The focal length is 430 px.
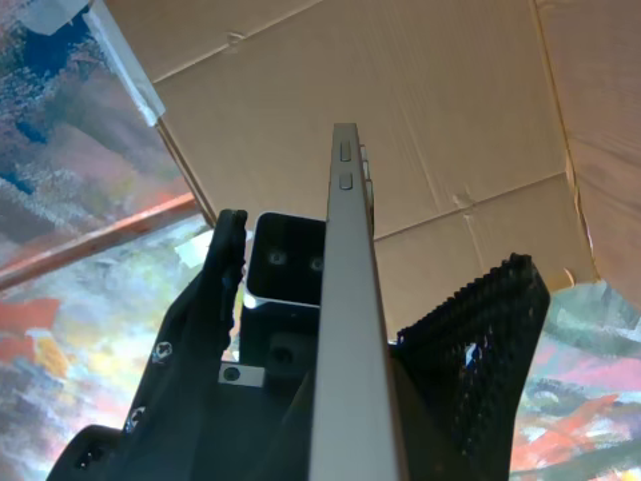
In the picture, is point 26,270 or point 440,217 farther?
point 26,270

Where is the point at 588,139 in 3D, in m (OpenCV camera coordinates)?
(0.371, -0.140, 0.579)

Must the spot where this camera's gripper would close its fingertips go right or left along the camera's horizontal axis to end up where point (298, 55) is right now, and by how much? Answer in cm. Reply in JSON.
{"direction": "left", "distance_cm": 3.7}

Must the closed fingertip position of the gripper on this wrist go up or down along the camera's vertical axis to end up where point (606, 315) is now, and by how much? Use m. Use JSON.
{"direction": "down", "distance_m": 0.107}

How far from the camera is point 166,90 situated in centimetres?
69.2

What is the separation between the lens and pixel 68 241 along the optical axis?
2.695 feet

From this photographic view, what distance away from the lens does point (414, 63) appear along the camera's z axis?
64.0cm

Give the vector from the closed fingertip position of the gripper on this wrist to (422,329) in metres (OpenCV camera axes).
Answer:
(0.028, -0.006, 0.042)

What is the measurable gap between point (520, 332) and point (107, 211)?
817 mm

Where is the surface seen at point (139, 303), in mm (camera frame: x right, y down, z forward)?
(-353, 124, 864)

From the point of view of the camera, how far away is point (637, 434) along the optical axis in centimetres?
88.4

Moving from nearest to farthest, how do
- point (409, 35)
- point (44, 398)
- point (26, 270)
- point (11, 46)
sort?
point (409, 35) < point (11, 46) < point (26, 270) < point (44, 398)

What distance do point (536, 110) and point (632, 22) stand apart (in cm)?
26.9

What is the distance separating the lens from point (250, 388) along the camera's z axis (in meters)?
0.152

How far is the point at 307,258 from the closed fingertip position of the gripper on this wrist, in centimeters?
9.6

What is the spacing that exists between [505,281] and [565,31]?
0.579 m

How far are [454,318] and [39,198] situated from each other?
0.868 metres

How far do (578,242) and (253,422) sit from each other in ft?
2.476

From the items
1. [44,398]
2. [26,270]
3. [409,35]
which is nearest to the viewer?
[409,35]

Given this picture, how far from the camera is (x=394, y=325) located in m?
0.828

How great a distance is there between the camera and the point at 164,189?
762 millimetres

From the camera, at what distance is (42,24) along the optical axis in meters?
0.672

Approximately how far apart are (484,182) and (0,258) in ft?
2.964

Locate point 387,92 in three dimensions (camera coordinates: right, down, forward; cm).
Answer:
(10.5, -22.8, 66.2)

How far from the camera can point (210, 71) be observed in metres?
0.674

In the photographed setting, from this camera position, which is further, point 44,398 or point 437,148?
point 44,398
